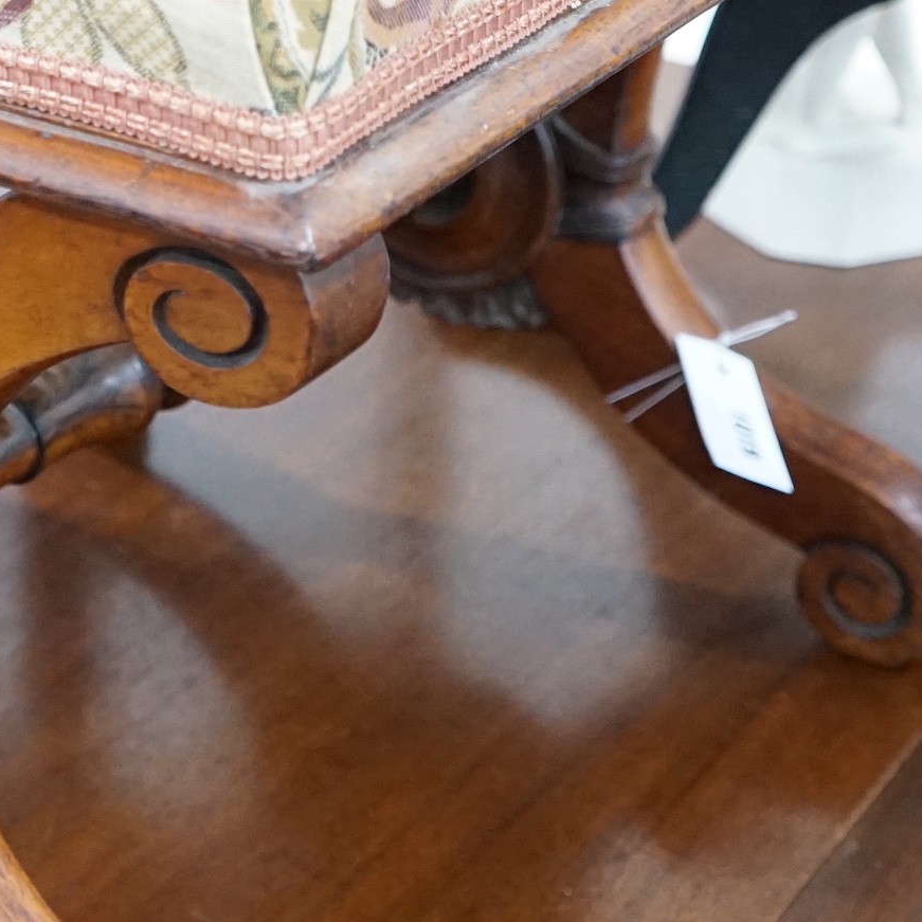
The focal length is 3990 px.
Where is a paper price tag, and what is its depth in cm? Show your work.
Position in the image: (733, 412)
Opposite edges: (691, 335), (781, 492)
Size in pixels = √((781 - 691)² + (492 - 335)²) = 181 px
Real size ≈ 6.1 cm
Depth = focal length × real size / size in pixels = 3990 × 6.1 / 181 = 134.5 cm
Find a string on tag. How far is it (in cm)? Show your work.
Position in the image: (676, 375)
Opposite edges: (608, 404), (795, 312)
Size in pixels = √((795 - 608)² + (404 - 312)²) = 208 px
Real size ≈ 7.7 cm
Depth = focal length × real size / size in pixels = 3990 × 7.7 / 208 = 147.7 cm
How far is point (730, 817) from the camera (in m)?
1.329
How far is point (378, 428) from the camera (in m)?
1.598
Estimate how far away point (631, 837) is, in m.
1.322
